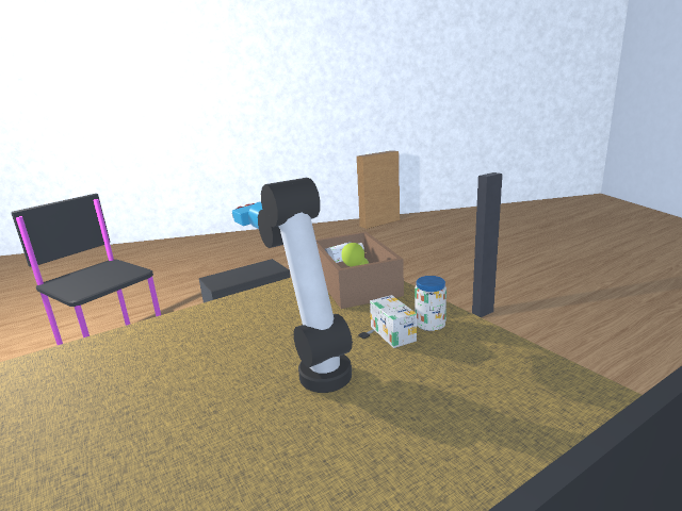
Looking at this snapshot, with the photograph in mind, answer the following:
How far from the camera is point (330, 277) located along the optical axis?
1358 millimetres

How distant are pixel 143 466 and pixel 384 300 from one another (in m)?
0.644

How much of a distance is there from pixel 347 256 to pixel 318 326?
18.16 inches

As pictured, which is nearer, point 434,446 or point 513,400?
point 434,446

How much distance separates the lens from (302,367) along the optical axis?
983mm

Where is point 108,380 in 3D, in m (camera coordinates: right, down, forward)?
(-0.538, 0.289, 1.043)

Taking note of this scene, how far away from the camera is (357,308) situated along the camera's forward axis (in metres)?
1.305

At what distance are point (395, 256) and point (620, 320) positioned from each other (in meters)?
1.862

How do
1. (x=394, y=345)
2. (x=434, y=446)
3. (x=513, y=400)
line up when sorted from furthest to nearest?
(x=394, y=345), (x=513, y=400), (x=434, y=446)

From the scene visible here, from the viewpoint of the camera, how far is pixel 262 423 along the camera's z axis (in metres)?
0.877

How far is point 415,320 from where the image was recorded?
3.600 ft

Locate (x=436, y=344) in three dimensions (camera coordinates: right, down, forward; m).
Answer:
(0.233, 0.217, 1.101)

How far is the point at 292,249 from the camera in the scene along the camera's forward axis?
0.926m

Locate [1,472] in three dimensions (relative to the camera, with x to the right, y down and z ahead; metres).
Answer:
(-0.602, 0.385, 0.800)

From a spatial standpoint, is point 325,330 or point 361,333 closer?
point 325,330

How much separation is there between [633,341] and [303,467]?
2.214 metres

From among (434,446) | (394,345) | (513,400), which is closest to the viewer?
(434,446)

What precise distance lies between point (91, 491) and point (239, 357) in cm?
41.5

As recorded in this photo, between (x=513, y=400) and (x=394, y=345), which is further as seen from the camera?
(x=394, y=345)

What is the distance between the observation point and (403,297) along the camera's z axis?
135.1cm

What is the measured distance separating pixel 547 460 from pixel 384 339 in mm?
470

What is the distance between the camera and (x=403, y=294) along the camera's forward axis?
1.358 meters

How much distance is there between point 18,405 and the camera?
3.208 ft
